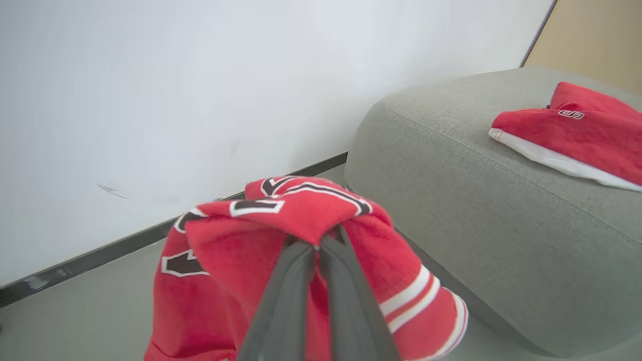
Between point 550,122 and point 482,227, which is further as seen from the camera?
point 482,227

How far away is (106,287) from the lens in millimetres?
484

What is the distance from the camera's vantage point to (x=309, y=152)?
74.9 centimetres

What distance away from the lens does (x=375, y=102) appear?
0.804 m

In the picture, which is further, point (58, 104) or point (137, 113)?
point (137, 113)

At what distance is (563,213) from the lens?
11.76 inches

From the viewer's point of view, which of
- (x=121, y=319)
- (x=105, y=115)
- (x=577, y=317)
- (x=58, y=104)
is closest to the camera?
(x=577, y=317)

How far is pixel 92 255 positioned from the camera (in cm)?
49.9

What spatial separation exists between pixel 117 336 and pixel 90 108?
1.313 feet

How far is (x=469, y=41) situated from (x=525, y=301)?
958 mm

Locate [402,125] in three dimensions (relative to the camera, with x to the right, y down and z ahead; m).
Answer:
(0.152, -0.089, 0.456)

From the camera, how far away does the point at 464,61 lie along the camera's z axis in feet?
3.267

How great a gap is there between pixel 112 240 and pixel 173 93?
0.355m

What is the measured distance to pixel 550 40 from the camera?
1.182m

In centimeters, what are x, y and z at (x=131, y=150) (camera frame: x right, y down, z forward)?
(-35.2, -4.3, 44.6)

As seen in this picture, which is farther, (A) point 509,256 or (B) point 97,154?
(B) point 97,154

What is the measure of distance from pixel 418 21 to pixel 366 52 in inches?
7.91

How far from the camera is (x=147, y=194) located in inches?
20.08

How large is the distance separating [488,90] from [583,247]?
349 millimetres

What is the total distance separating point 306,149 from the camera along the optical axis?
73.3 cm

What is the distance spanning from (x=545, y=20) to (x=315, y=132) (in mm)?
1406

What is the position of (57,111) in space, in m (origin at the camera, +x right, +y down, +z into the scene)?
(-0.400, -0.095, 0.350)

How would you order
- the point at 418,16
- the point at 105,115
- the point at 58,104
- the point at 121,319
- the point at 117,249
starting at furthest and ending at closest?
the point at 418,16 > the point at 117,249 > the point at 121,319 > the point at 105,115 > the point at 58,104
